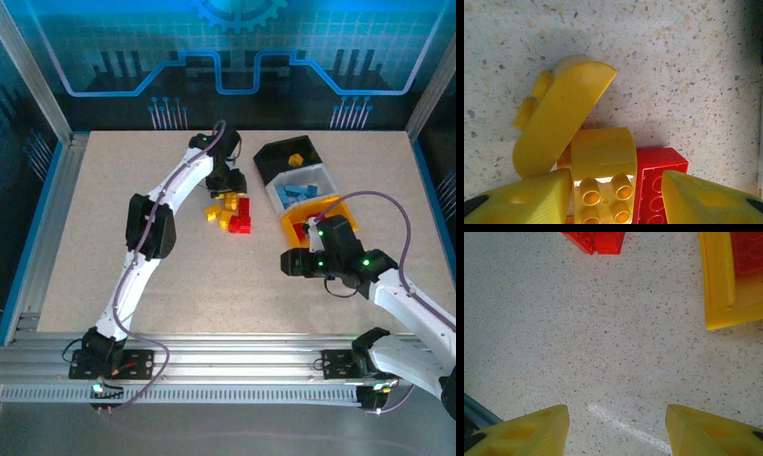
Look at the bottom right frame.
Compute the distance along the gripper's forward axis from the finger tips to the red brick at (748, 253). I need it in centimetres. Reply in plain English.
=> The approach depth from the fingertips to the red brick at (748, 253) is about 9.7cm.
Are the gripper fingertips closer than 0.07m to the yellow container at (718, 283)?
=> No
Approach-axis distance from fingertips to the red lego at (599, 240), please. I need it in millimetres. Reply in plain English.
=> The forward offset of the red lego at (599, 240) from the gripper's fingertips along the tool axis is 190mm.
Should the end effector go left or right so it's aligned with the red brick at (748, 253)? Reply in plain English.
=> For alignment with the red brick at (748, 253), the direction of travel is right.
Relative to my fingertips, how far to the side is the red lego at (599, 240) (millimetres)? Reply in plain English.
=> Measured sideways from the fingers, the position of the red lego at (599, 240) is 20mm left.
